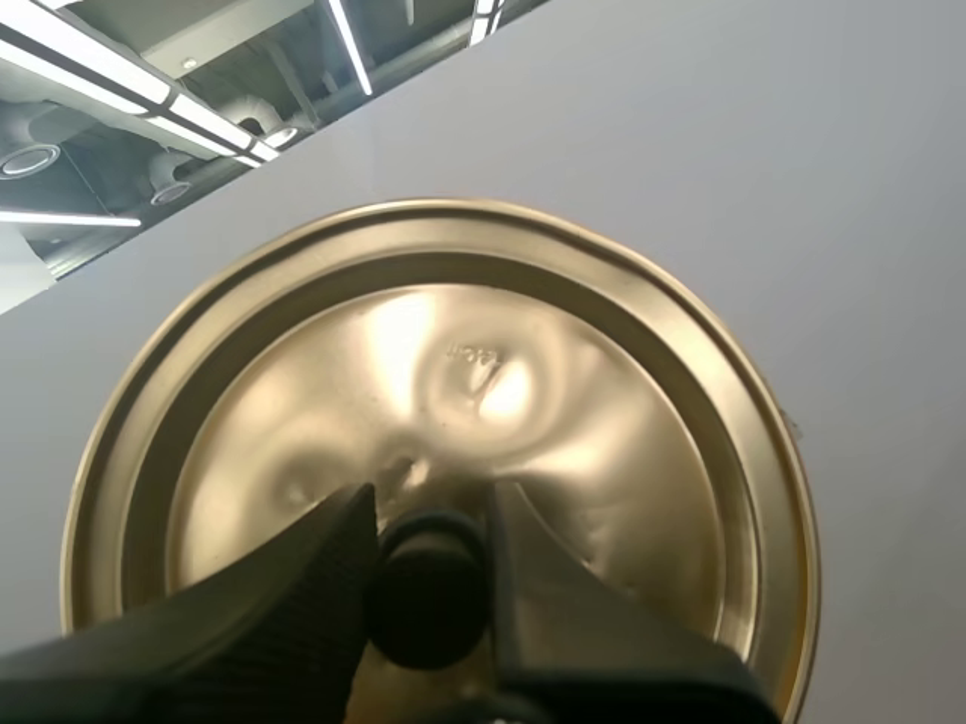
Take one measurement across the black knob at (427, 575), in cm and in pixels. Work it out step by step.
Physical size ≈ 2.9 cm
Edges: (427, 515), (427, 668)
Apparent size = 668 - 515 = 153 px
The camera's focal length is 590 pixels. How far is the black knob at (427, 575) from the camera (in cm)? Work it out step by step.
Depth = focal length * physical size / apparent size = 590 * 2.9 / 153 = 11.2 cm
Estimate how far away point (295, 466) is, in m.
0.14
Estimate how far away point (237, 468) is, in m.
0.15
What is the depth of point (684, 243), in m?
0.34
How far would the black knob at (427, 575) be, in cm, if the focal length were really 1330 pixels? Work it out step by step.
Depth = focal length * physical size / apparent size = 1330 * 2.9 / 153 = 25.2 cm
